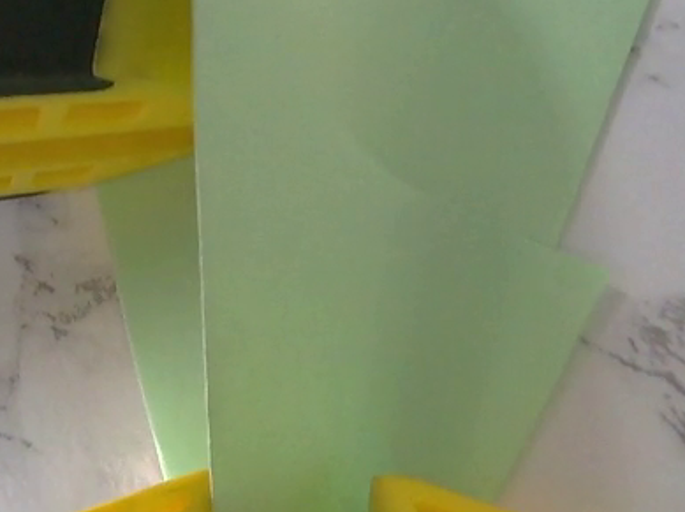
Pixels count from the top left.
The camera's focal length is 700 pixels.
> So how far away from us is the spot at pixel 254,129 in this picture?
3.7 in
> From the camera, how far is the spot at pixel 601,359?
3.7 in
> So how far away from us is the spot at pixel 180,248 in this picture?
4.7 in
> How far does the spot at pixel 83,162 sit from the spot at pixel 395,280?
2.1 in
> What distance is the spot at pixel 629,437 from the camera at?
3.5 in
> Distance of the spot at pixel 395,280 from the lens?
3.8 in
